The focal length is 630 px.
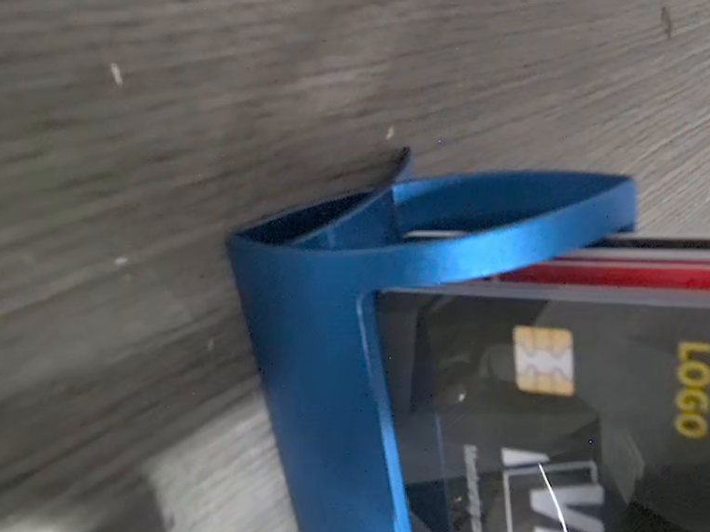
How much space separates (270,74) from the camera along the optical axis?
0.316 feet

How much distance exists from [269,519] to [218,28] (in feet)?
0.262

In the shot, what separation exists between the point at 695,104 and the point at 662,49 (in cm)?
3.9

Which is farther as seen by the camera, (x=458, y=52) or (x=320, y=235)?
(x=458, y=52)

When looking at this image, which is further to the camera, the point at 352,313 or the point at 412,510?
the point at 412,510

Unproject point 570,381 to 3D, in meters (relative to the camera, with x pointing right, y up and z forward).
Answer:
(0.032, -0.016, 0.094)

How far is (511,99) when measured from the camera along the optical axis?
0.143 meters

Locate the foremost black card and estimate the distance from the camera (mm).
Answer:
(597, 436), 96 mm

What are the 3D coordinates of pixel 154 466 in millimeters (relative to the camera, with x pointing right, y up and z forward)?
(-31, -29, 95)

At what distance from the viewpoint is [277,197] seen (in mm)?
102

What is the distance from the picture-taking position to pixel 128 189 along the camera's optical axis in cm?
8.4

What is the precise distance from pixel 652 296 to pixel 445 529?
2.04 inches

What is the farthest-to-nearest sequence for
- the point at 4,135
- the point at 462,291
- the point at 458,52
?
the point at 458,52
the point at 462,291
the point at 4,135

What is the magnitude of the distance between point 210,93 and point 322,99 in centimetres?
2.1

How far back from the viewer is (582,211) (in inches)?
3.39

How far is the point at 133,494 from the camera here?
0.307 feet

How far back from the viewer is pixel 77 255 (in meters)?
0.081

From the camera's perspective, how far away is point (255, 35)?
93 mm
